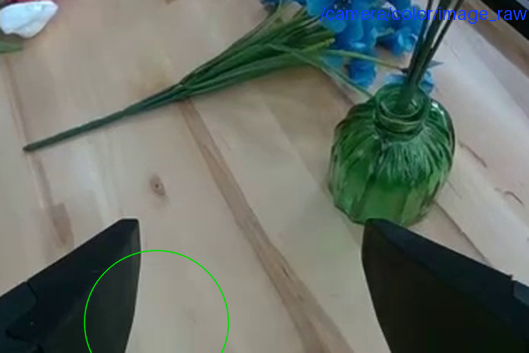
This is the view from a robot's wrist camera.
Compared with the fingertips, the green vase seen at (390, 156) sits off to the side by 8 cm right.
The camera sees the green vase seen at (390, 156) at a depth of 25 cm.
